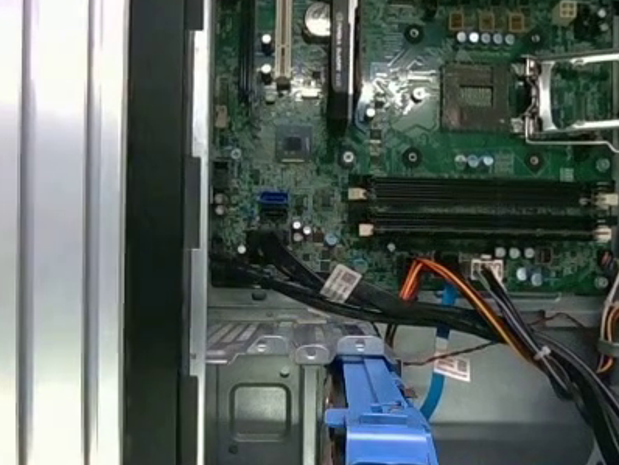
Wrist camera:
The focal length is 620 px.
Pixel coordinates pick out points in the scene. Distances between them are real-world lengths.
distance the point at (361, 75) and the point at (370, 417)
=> 27.4 cm.
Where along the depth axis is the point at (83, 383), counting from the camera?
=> 38.4 cm.
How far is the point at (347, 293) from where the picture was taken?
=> 30.1 cm.
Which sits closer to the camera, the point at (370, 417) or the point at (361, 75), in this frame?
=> The point at (370, 417).
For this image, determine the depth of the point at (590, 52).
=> 36.0 cm.
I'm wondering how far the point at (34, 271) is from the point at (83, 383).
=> 7.6 cm.
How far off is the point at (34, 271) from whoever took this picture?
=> 38.8 cm.
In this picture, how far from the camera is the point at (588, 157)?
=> 37.5 cm.
